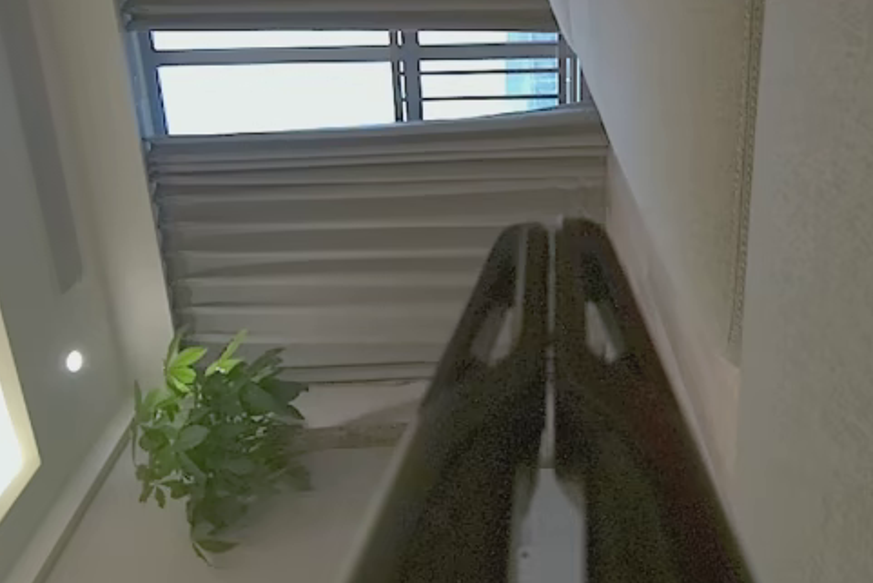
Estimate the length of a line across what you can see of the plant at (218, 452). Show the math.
Real size: about 70.8 cm
Edge pixels: (213, 360), (225, 548)
Size in the image = sqrt((225 - 213)^2 + (548 - 360)^2) = 188 px
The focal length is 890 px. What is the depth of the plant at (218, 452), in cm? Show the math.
Depth = focal length * real size / size in the image = 890 * 70.8 / 188 = 335.2 cm
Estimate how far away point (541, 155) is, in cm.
398.9
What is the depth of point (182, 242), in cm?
405.7
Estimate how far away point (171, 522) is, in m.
3.428
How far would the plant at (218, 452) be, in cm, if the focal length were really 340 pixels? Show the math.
Depth = focal length * real size / size in the image = 340 * 70.8 / 188 = 128.0 cm
